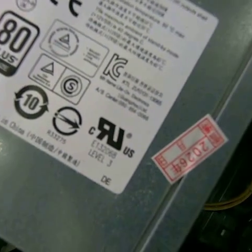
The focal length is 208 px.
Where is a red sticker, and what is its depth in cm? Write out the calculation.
Position in the image: (189, 148)
Edges: (161, 171), (218, 127)
Span in pixels = √((218 − 161)² + (171 − 127)²) = 72 px
Physical span ≈ 1.5 cm
Distance = focal length × physical span ÷ span in pixels = 208 × 1.5 ÷ 72 = 4.3 cm
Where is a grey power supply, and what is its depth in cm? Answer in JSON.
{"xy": [59, 205], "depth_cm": 4.2}
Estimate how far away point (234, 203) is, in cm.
12.4
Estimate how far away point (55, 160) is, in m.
0.042
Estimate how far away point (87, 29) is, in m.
0.043
